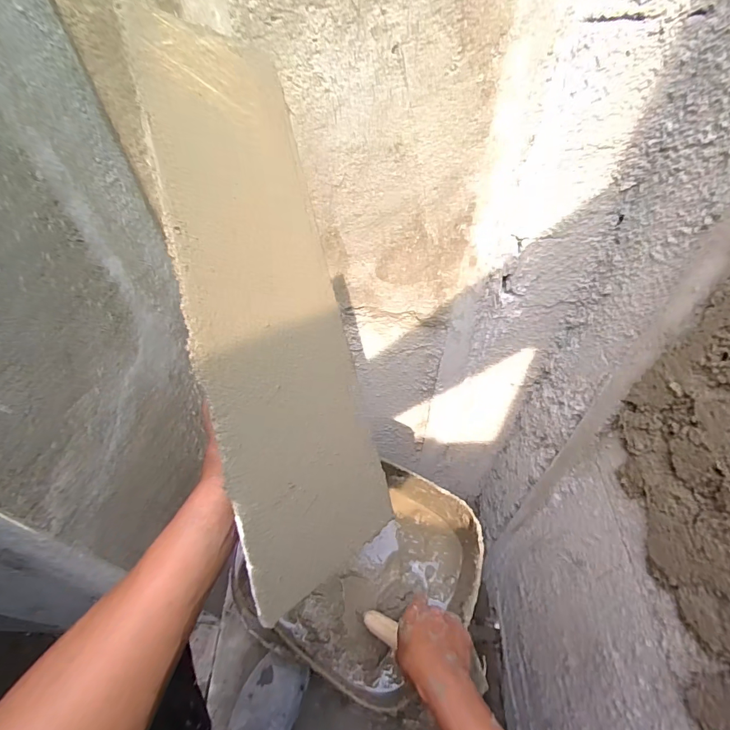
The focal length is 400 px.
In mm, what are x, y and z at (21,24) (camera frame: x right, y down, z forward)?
(-512, -505, 578)

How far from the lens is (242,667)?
665 millimetres

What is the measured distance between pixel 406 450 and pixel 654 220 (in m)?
1.186

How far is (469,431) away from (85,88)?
1.579m

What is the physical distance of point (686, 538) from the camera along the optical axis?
71.8 cm

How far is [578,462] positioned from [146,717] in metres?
1.116

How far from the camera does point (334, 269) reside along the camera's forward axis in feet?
3.358

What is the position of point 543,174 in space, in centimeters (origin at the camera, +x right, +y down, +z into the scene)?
(36.9, -39.8, 87.4)

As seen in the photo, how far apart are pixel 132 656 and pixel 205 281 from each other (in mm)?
254

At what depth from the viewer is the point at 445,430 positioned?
1688 mm

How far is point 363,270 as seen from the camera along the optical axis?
1.044 meters

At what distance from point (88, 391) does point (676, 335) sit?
1035 millimetres

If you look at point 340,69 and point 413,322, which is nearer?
point 340,69

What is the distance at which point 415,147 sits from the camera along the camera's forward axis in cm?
81.3

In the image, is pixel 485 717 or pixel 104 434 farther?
pixel 104 434

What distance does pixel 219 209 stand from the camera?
0.301 meters

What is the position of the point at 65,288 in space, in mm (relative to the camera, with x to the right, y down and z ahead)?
(-498, -127, 643)

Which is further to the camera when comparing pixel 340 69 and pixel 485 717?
pixel 340 69

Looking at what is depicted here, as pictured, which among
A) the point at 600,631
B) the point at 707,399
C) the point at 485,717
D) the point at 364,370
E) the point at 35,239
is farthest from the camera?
the point at 364,370

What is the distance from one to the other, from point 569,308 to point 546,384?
27.2 cm

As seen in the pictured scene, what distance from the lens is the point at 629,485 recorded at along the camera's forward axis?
2.926 ft

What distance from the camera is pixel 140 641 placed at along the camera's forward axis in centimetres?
25.5

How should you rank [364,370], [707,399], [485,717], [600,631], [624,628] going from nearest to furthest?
[485,717] → [707,399] → [624,628] → [600,631] → [364,370]
